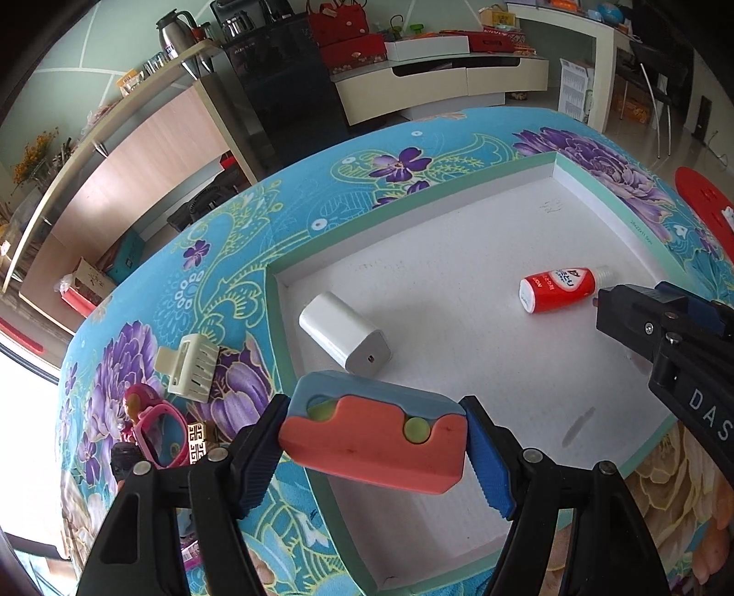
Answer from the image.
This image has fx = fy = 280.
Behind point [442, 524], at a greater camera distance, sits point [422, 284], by 71mm.
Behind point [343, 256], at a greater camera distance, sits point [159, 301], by 40mm.
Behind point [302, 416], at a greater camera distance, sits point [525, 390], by 47mm.
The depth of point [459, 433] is 96mm.
